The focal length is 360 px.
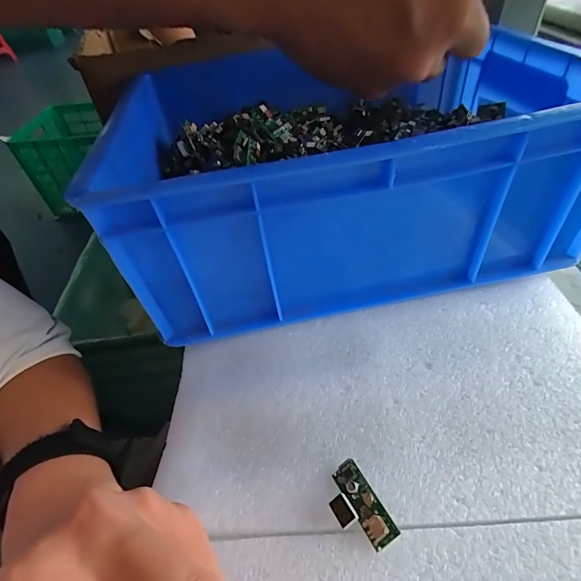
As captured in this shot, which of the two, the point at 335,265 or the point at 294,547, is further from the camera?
the point at 335,265

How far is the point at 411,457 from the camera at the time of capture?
190 millimetres

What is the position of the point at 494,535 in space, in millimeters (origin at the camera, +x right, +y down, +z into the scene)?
(92, 111, 162)

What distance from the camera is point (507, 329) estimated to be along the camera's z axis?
9.44 inches

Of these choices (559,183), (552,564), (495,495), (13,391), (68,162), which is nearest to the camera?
(552,564)

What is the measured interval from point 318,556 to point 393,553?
0.111 feet

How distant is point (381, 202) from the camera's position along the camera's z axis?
0.662ft

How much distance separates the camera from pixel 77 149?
1.677m

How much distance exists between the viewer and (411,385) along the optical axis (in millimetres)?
219

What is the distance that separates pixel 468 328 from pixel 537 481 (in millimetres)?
97

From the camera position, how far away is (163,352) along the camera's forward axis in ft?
2.639

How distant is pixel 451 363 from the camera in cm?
22.9

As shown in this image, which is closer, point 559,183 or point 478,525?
point 478,525

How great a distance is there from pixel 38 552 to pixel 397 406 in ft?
0.567

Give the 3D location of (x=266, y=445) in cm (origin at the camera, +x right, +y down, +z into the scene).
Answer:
(-1.4, 8.9, 20.5)

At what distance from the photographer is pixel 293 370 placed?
0.237 m

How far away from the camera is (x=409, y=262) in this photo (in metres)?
0.256

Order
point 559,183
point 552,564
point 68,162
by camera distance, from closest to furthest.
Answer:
point 552,564 < point 559,183 < point 68,162

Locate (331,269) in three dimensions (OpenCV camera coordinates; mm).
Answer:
(28, -15, 249)

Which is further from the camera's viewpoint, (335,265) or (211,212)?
(335,265)

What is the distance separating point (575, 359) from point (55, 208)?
2.282m

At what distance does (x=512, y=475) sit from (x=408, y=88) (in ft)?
1.092

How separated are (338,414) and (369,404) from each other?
0.020m
